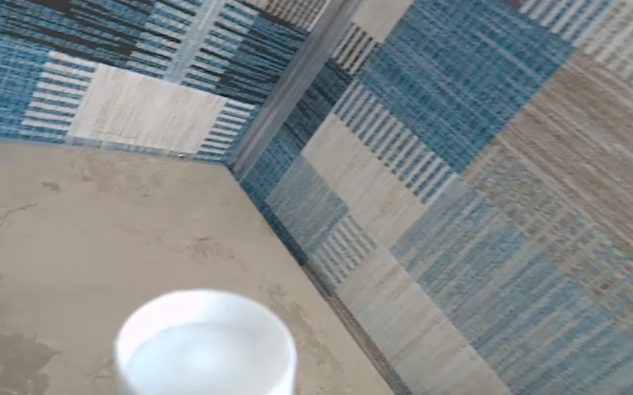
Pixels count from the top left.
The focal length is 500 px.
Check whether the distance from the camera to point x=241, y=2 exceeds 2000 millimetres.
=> No
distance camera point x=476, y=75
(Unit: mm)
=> Roughly 739 millimetres
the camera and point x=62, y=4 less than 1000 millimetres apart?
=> Yes
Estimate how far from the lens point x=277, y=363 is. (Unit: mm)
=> Roughly 66 millimetres
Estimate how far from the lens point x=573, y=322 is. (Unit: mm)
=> Roughly 678 millimetres
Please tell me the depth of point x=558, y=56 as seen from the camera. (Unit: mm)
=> Roughly 690 millimetres
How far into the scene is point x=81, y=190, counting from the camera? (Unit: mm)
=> Roughly 564 millimetres
